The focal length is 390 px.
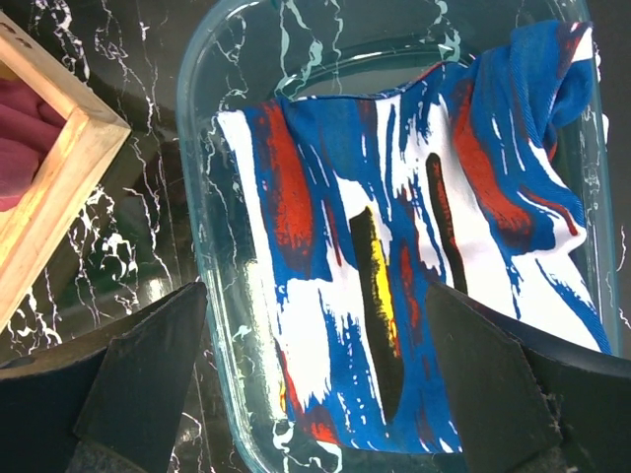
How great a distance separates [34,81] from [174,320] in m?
0.308

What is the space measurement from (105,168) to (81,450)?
34.8 centimetres

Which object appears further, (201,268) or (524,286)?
(201,268)

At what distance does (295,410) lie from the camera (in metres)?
0.277

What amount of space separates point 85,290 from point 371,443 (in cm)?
30.9

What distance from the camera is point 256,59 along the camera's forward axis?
12.84 inches

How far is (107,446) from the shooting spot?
80 millimetres

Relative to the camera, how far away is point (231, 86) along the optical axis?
1.092ft

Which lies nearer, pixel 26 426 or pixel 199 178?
pixel 26 426

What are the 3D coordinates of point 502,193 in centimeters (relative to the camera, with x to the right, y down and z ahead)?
(11.0, -2.8, 23.1)

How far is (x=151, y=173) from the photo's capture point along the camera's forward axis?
1.169 feet

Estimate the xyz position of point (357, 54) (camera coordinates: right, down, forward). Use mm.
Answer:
(31, -150, 310)

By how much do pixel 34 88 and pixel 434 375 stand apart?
0.376m

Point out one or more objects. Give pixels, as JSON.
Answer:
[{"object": "glass dish", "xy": [202, 218]}]

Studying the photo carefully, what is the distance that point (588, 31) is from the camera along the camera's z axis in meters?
0.189

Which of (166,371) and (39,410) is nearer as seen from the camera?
(39,410)

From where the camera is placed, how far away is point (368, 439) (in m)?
0.261

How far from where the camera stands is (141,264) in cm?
36.8
